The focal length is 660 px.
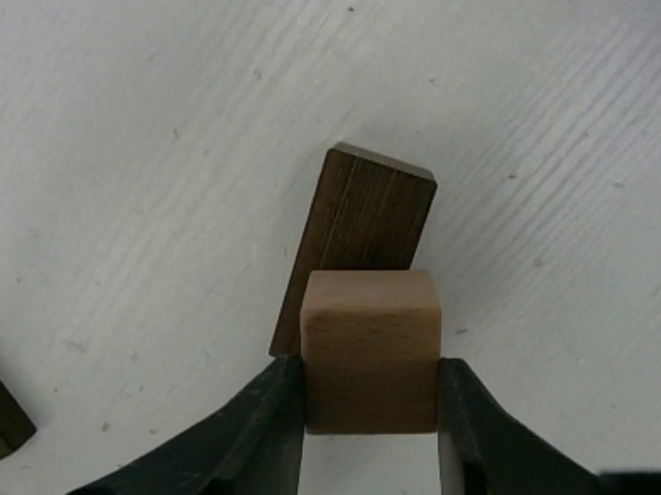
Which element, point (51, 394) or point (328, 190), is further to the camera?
point (51, 394)

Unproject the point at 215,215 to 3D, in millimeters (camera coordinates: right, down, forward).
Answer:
(-35, -10, 209)

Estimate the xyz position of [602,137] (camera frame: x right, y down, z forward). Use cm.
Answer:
(8.1, -3.3, 19.2)

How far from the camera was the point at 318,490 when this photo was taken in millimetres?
226

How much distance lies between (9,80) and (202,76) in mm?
57

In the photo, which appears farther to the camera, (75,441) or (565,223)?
(75,441)

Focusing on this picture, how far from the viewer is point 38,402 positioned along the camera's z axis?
229 mm

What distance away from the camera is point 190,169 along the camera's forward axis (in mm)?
207

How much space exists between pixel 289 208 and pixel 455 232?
5.2 centimetres

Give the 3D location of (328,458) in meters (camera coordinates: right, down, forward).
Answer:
(0.000, 0.073, 0.224)

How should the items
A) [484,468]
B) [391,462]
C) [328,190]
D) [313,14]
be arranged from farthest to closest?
[391,462] → [313,14] → [328,190] → [484,468]

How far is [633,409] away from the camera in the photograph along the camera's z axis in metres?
0.21

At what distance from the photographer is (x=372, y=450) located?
22.1 cm

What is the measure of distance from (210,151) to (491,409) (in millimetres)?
131

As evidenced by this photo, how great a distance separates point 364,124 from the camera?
0.20 m

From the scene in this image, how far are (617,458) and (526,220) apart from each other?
0.09m

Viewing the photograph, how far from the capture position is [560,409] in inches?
8.28

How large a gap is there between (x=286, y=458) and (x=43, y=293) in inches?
5.08

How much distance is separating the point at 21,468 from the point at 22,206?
92 mm

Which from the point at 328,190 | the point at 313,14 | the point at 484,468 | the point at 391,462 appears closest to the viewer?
the point at 484,468

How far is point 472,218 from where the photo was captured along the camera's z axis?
0.20m

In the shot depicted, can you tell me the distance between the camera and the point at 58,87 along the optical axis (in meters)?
0.21

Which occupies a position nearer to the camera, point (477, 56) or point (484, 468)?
point (484, 468)
